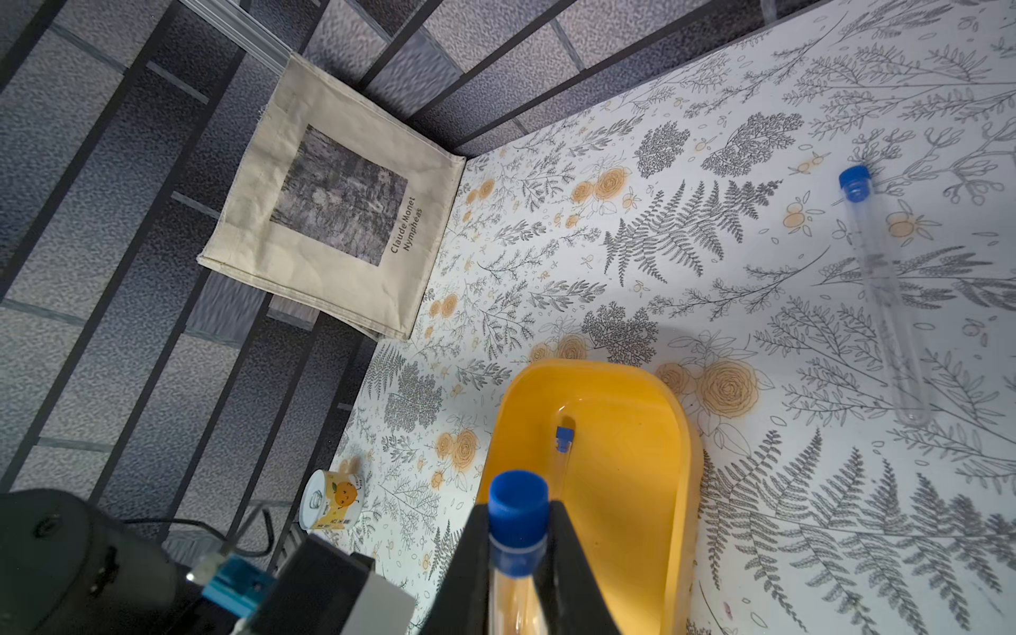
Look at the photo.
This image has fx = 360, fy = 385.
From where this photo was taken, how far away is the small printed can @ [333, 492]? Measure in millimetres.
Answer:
Approx. 509 millimetres.
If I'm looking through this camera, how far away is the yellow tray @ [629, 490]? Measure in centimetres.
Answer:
Approx. 27.9 centimetres.
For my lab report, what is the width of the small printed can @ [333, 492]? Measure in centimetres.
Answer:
Approx. 8.7 centimetres.
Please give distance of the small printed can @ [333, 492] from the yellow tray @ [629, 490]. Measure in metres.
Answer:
Approx. 0.431 metres.
